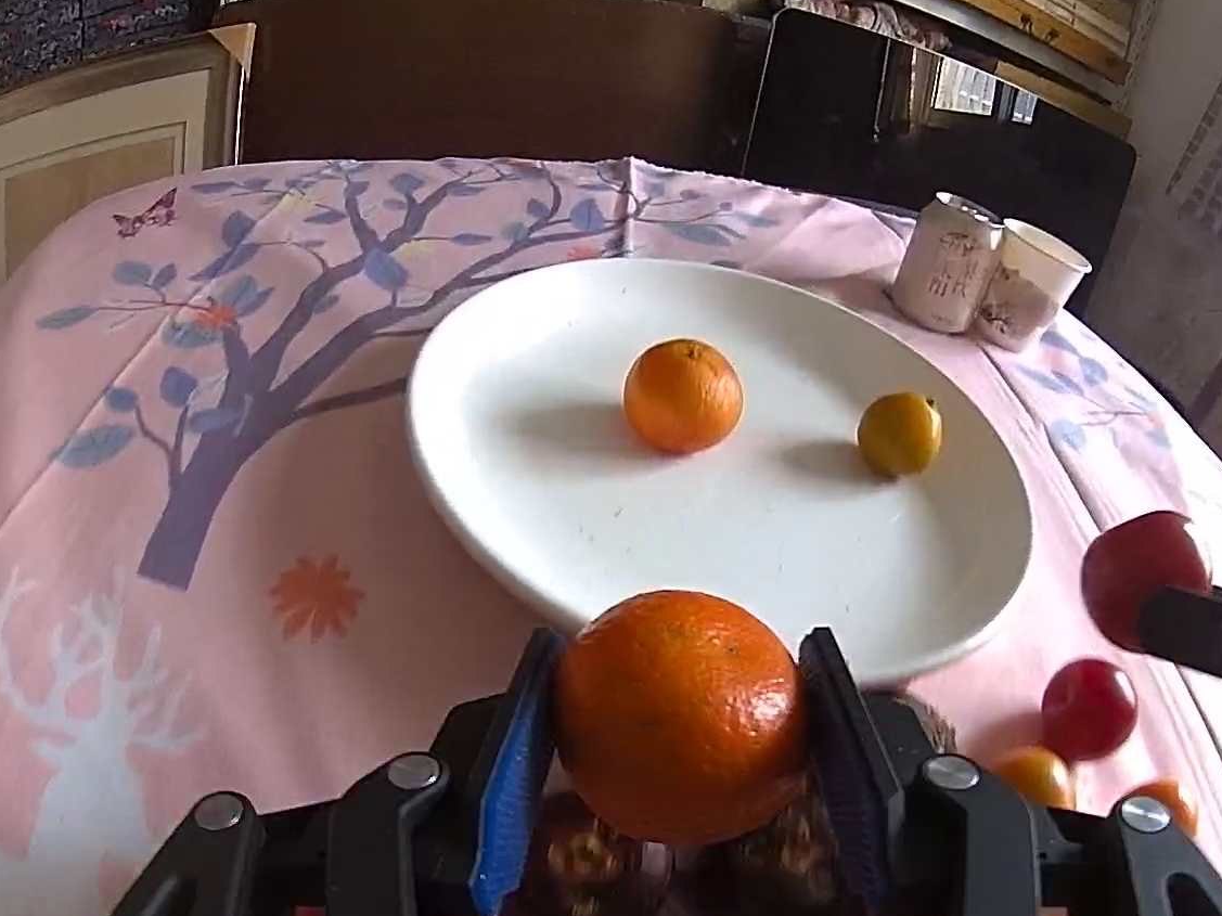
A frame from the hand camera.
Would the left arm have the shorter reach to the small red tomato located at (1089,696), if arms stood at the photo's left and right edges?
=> No
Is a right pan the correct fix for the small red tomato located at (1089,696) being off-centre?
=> Yes
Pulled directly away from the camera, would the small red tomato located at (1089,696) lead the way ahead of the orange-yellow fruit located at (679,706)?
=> Yes
